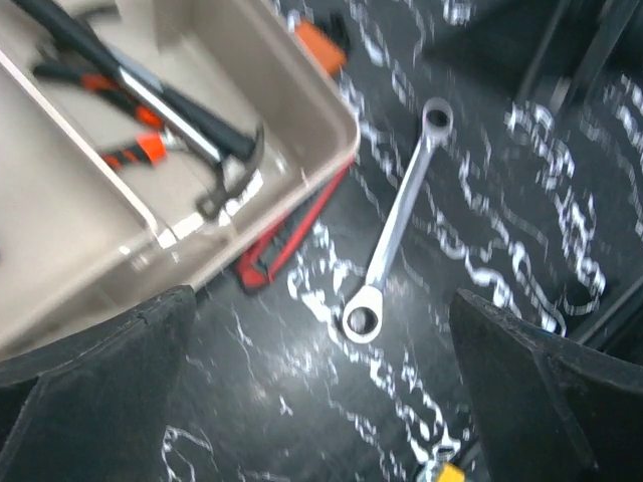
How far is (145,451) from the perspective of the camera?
11.1 centimetres

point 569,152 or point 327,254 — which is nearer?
point 327,254

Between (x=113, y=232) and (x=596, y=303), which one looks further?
(x=596, y=303)

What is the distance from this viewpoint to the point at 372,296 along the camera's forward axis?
0.37 meters

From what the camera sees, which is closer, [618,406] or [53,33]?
[618,406]

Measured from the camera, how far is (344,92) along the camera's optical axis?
0.39m

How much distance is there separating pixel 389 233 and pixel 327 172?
14.4cm

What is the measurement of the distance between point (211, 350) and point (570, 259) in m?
0.36

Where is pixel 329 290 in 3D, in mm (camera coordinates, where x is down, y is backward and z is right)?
(42, -366, 6)

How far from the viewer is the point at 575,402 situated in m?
0.07

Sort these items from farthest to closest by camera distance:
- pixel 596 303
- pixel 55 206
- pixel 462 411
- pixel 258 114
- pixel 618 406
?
pixel 596 303
pixel 462 411
pixel 258 114
pixel 55 206
pixel 618 406

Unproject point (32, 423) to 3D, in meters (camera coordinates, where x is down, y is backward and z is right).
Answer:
(0.029, -0.069, -0.046)

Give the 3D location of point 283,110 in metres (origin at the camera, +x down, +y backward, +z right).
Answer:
(-0.098, -0.327, -0.028)

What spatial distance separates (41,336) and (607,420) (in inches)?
7.98

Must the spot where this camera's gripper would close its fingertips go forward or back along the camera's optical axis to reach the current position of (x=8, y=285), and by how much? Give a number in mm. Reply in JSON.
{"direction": "forward", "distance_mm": 43}

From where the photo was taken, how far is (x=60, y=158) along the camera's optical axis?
0.671 ft

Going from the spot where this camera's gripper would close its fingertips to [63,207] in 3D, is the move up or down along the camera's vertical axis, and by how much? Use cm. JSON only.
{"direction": "up", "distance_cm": 3.5}

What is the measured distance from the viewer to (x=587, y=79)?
221 mm

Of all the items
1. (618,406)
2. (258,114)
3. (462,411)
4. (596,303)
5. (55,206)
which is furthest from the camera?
(596,303)

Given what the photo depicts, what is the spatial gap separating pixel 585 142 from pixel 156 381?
1.636 ft

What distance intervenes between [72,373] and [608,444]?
0.09m

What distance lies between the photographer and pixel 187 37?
35.5 centimetres

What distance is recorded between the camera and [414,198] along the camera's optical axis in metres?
0.40

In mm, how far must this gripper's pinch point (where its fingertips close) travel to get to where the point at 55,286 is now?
128

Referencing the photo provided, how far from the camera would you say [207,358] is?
0.33m

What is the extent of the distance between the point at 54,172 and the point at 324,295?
22.0 cm

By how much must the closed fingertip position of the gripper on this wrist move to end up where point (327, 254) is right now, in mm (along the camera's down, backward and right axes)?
(-8, -220, 5)
